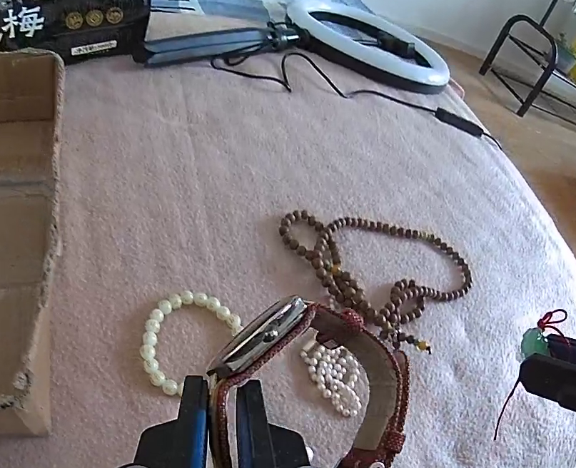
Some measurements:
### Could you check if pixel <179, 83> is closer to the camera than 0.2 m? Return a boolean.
false

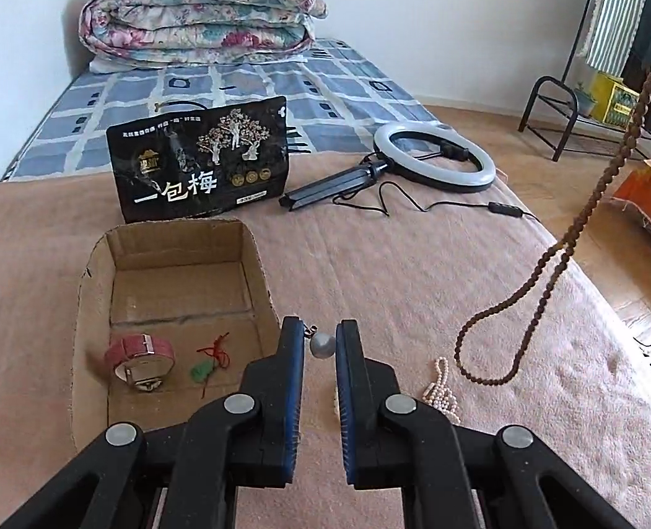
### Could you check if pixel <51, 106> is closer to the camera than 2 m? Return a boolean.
true

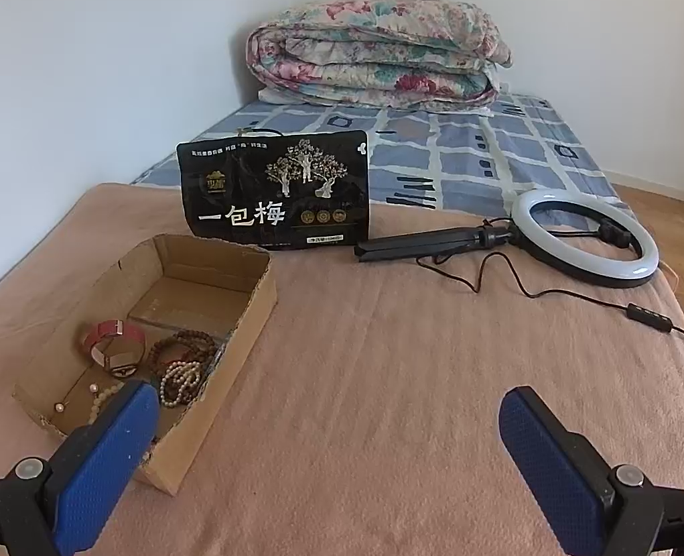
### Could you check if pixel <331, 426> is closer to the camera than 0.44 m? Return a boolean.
true

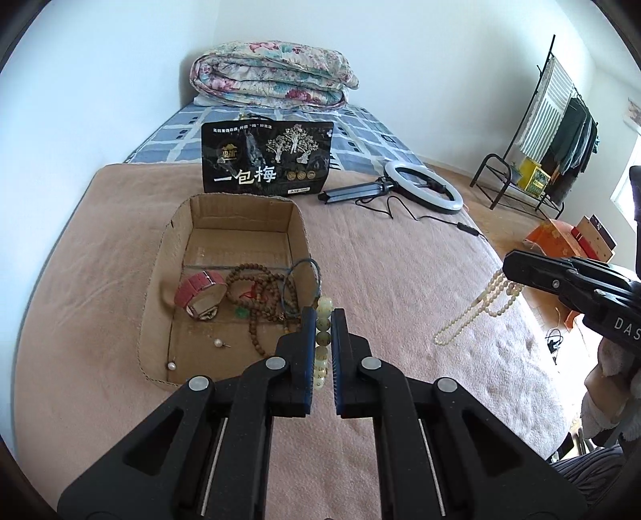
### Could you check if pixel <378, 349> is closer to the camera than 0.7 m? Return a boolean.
true

